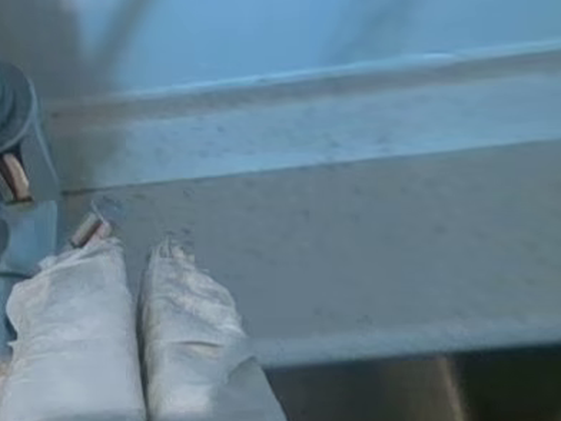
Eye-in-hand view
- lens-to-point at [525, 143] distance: 45.1 cm
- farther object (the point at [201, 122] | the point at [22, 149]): the point at [201, 122]
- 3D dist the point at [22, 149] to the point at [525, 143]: 23.6 cm
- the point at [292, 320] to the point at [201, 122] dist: 9.4 cm
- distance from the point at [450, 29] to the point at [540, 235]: 9.5 cm
